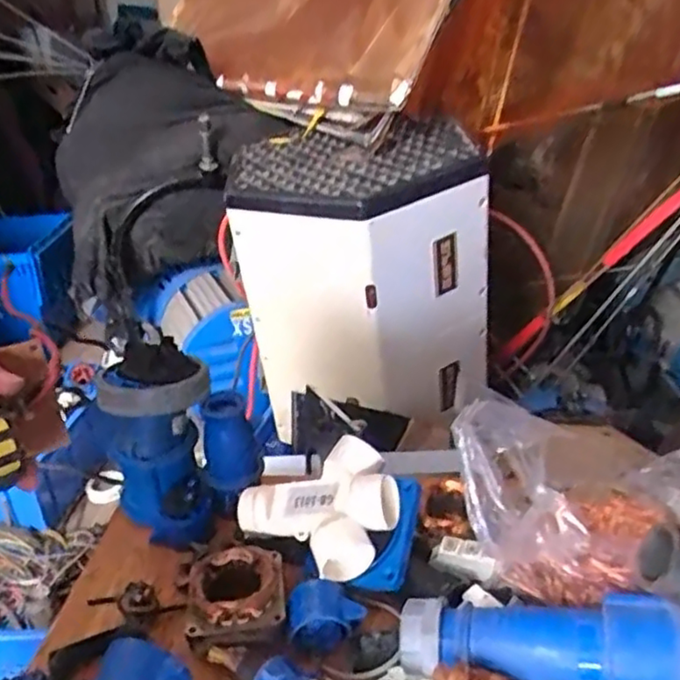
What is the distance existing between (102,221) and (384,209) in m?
0.873

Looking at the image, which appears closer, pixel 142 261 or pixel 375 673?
pixel 375 673

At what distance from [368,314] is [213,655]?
718 mm

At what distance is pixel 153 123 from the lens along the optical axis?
60.67 inches

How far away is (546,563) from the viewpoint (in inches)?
19.65

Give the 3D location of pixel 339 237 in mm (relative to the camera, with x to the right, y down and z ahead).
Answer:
(-1, -167, 1076)

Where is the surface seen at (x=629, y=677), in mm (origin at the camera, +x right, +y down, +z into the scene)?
(191, 223, 431)

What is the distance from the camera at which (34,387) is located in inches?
14.95

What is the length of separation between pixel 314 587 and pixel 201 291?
1278 mm

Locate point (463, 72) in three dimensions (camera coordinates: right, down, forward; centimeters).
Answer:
(27.0, -58.3, 146.0)

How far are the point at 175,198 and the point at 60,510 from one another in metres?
0.890

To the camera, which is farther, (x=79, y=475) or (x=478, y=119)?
(x=79, y=475)

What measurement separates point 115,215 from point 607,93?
113.3 cm

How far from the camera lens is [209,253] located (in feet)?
5.768

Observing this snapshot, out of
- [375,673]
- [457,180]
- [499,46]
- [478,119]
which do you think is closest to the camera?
[375,673]

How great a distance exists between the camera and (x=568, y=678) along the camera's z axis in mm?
441

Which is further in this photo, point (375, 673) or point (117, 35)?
point (117, 35)

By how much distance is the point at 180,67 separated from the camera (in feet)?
5.109

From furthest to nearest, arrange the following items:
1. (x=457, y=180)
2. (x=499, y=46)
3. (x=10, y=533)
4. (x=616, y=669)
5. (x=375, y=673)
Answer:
1. (x=10, y=533)
2. (x=499, y=46)
3. (x=457, y=180)
4. (x=375, y=673)
5. (x=616, y=669)

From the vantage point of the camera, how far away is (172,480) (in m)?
0.661

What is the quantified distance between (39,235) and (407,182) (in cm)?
179.4

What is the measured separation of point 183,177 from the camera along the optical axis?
5.013ft

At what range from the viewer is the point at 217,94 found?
154.3 cm
